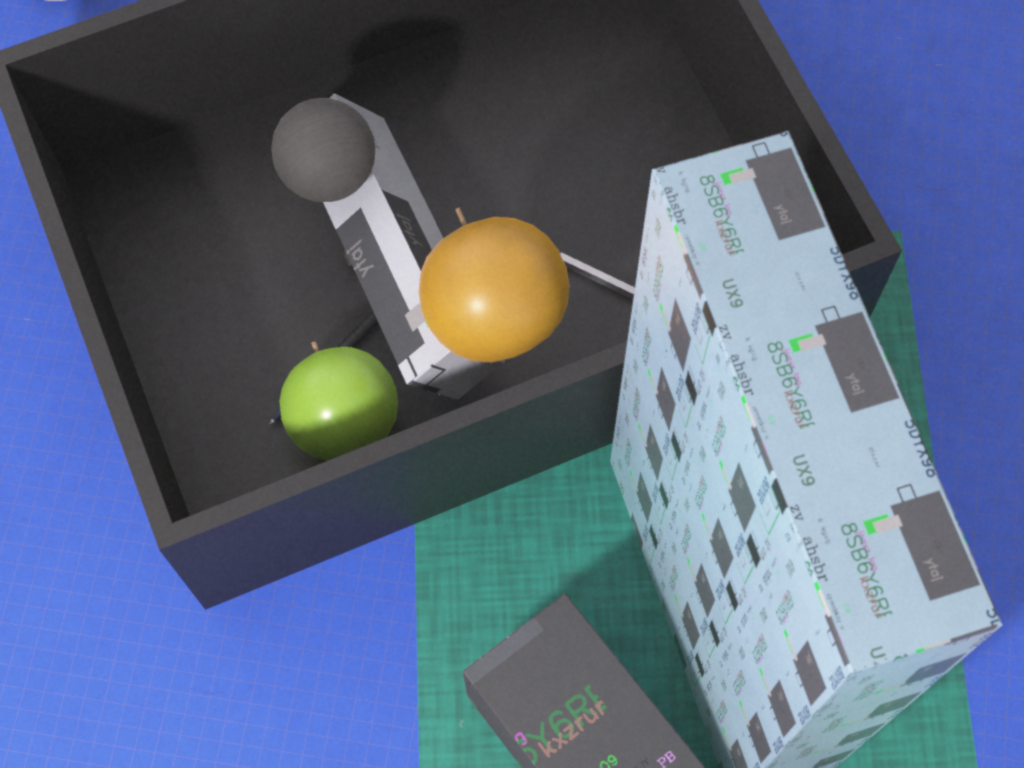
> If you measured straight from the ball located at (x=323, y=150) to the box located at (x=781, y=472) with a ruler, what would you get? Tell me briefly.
Best guess: 15.5 inches.
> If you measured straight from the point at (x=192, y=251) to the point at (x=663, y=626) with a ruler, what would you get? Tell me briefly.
Best guess: 13.9 inches.
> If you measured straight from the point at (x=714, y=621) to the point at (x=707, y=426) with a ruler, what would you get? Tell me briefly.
Best guess: 5.6 inches.
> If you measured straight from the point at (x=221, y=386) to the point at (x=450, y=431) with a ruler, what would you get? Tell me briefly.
Best guess: 7.6 inches.
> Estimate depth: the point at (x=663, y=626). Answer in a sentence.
The point at (x=663, y=626) sits about 34.8 inches away.
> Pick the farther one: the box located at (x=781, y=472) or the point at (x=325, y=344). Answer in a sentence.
The point at (x=325, y=344) is the farther one.
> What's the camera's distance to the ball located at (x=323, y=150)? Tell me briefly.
Maybe 34.2 inches.
